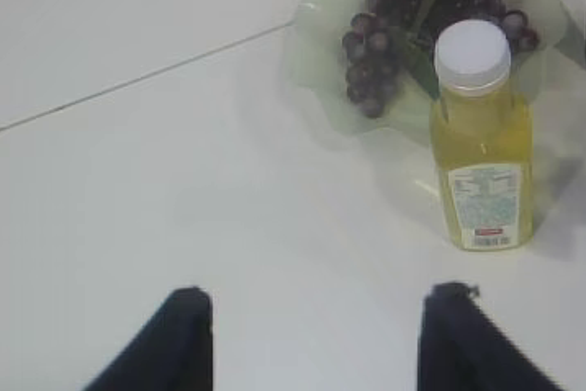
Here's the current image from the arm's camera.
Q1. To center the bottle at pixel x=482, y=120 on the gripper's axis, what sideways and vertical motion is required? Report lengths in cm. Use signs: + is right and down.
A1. [10.0, 8.6]

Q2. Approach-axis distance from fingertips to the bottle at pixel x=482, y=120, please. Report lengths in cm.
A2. 33.0

